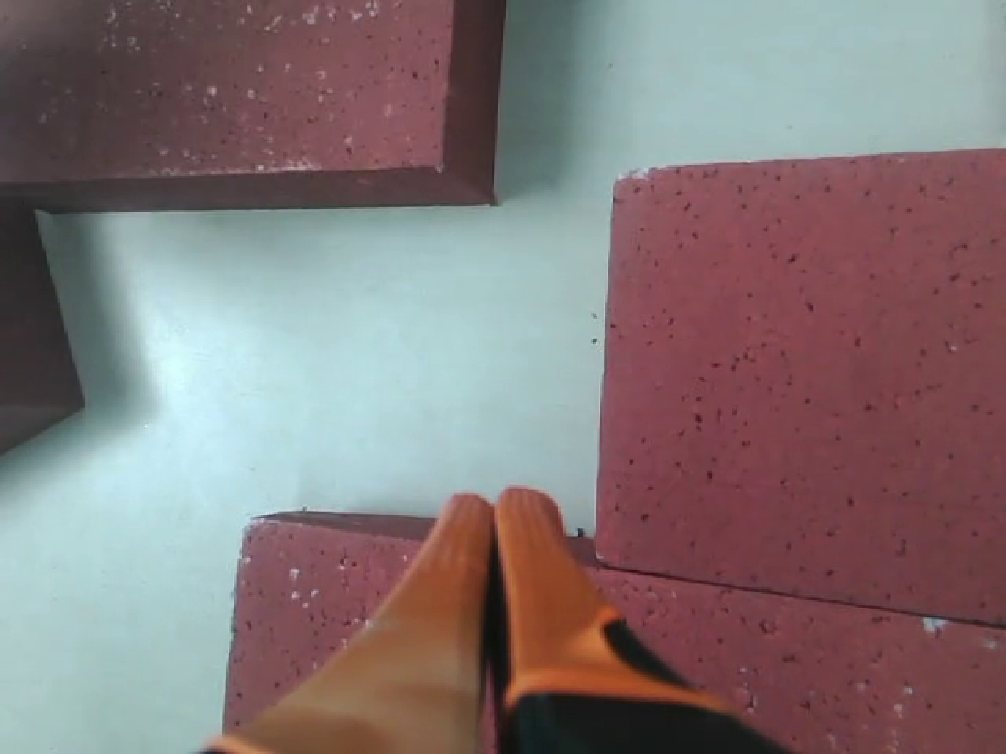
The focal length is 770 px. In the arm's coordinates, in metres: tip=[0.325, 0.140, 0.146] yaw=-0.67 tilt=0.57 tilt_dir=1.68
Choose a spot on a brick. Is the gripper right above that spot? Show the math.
Brick: pixel (805, 407)
Where the gripper would land: (649, 471)
Gap right in the image ≈ 0.041 m
Gap up in the image ≈ 0.019 m
Image right, in the arm's axes = (cos(yaw), sin(yaw)) = (cos(-0.67), sin(-0.67)) = (0.784, -0.621)
Image up, in the arm's axes = (-sin(yaw), cos(yaw)) = (0.621, 0.784)
Move = gap right * image right + gap up * image up = 0.041 * (0.784, -0.621) + 0.019 * (0.621, 0.784) = (0.044, -0.011) m
New position = tip + move = (0.325, 0.140) + (0.044, -0.011) = (0.369, 0.129) m
Length of the move = sqrt(0.044^2 + (-0.011)^2) = 0.045 m
Lined up (within 0.02 m)? 0.045 >= 0.02, so no
